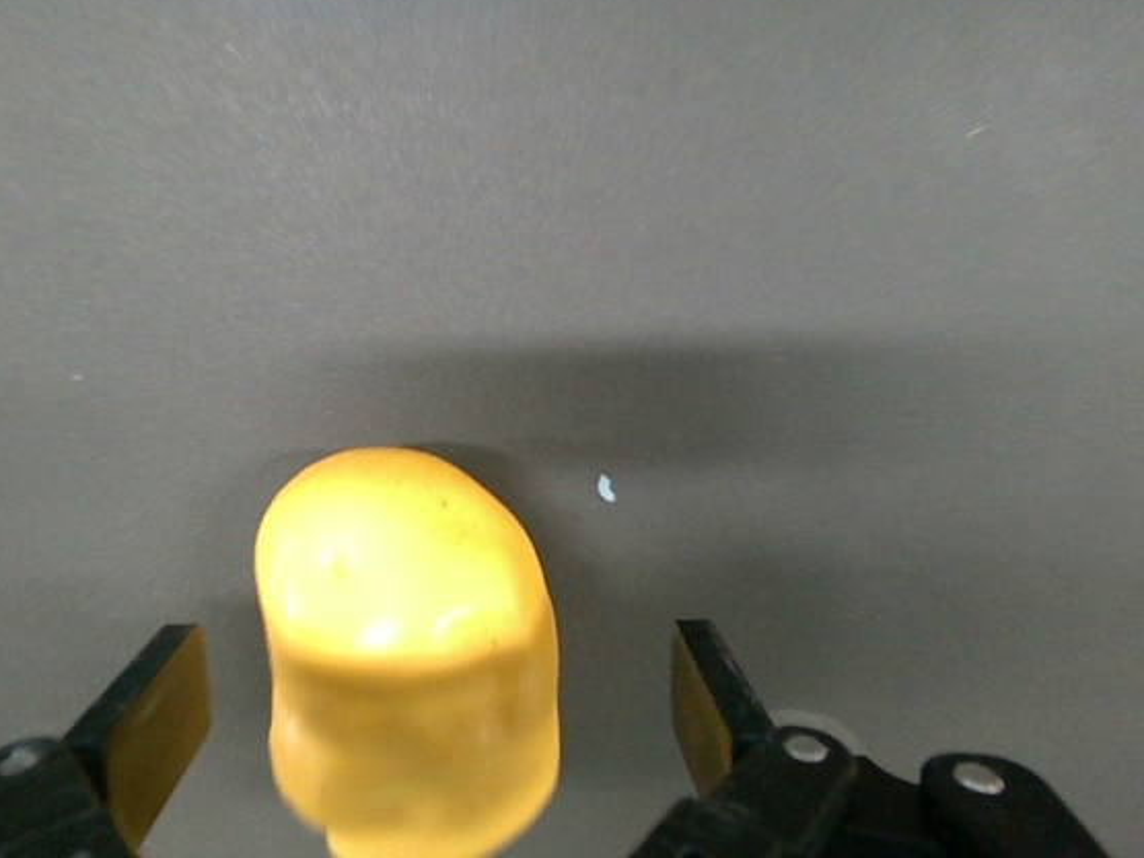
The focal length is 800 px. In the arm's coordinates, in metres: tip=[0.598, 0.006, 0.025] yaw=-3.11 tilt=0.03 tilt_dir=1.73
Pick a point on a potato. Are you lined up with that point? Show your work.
Potato: at (410, 642)
Spot straight below the gripper: (441, 674)
Gap right in the picture ≈ -0.004 m
Gap up in the picture ≈ 0.015 m
Picture right, in the arm's axes = (cos(yaw), sin(yaw)) = (cos(-3.11), sin(-3.11)) = (-1.000, -0.032)
Picture up, in the arm's axes = (-sin(yaw), cos(yaw)) = (0.032, -1.000)
Move = gap right · picture right + gap up · picture up = -0.004 · (-1.000, -0.032) + 0.015 · (0.032, -1.000) = (0.004, -0.015) m
Goal = tip + move = (0.598, 0.006) + (0.004, -0.015) = (0.602, -0.009) m
Distance to move = √(0.004² + (-0.015)²) = 0.016 m
Lined up (within 0.02 m)? 0.016 < 0.02, so yes
